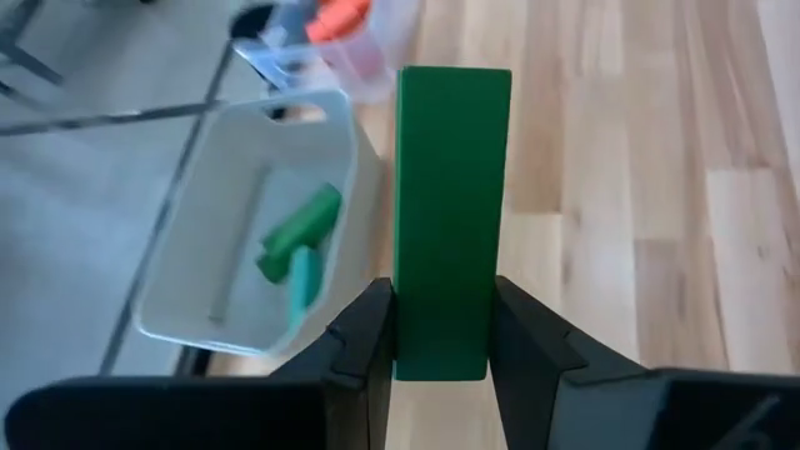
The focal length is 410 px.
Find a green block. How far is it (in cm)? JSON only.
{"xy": [454, 100], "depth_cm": 8.4}
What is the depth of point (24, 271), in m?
2.081
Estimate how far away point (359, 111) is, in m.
0.397
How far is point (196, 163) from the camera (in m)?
0.327
